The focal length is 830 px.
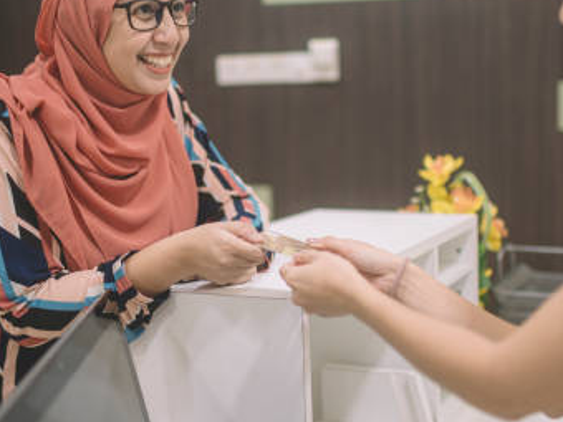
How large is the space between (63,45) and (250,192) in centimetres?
42

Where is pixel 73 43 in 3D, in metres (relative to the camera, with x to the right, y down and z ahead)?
(-0.32, -0.26, 1.29)

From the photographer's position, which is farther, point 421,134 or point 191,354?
point 421,134

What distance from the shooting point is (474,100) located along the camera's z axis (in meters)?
2.59

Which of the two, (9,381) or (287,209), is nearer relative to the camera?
(9,381)

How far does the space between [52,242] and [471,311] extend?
0.59 m

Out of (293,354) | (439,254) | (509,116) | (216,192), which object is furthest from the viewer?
(509,116)

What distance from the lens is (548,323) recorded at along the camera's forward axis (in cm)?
73

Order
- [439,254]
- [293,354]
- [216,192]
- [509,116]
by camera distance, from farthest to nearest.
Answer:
[509,116] → [439,254] → [216,192] → [293,354]

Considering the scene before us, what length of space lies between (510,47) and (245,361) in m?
1.70

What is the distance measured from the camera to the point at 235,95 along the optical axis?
2.94m

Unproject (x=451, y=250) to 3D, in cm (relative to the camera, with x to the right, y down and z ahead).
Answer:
(38, 9, 184)

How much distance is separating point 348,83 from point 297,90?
7.4 inches

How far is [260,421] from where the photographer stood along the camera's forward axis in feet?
3.81

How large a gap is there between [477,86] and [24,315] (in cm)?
182

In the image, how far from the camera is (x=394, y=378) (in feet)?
5.15

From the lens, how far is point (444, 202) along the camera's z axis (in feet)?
6.75

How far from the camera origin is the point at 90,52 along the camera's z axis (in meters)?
1.28

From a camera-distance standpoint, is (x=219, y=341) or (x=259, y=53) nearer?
(x=219, y=341)

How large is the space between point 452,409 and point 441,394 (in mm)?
42

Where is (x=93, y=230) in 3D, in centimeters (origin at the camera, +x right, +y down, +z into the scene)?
(-27, 3, 121)

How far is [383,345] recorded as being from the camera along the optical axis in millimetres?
1595

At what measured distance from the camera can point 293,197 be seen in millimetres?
2902
